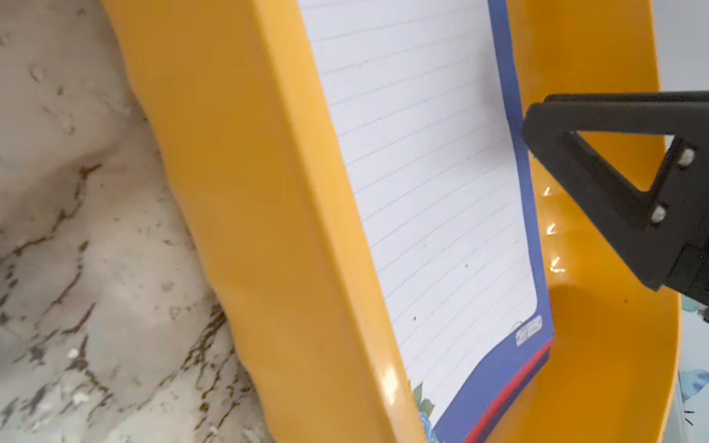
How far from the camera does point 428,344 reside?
0.21m

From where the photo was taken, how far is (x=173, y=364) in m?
0.15

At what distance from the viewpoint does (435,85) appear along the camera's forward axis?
0.689 ft

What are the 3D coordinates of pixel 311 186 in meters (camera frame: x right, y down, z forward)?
(-0.006, -0.005, 0.090)

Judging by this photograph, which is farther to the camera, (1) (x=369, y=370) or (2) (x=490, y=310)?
(2) (x=490, y=310)

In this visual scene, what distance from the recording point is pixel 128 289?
143 millimetres

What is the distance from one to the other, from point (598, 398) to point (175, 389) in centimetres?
21.5

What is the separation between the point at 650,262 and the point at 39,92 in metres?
0.18

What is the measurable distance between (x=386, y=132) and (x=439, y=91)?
0.04 meters

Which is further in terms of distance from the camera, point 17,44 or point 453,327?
point 453,327

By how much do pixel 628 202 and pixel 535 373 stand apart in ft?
0.40

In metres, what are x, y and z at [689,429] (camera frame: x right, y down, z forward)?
(0.410, 0.238, 0.641)

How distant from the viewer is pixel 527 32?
0.925ft

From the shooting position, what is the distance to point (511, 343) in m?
0.26

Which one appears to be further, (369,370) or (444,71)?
(444,71)

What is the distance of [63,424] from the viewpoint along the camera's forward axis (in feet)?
0.43

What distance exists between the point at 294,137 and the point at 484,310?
17.7 cm

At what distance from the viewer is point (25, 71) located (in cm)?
12.9

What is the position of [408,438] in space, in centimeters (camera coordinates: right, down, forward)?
(1.1, 3.9, 10.7)

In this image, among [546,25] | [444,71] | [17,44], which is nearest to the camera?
[17,44]

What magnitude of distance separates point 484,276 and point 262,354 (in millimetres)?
129

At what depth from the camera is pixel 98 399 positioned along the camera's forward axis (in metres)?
0.14

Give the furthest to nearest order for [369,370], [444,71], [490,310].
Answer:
[490,310] → [444,71] → [369,370]
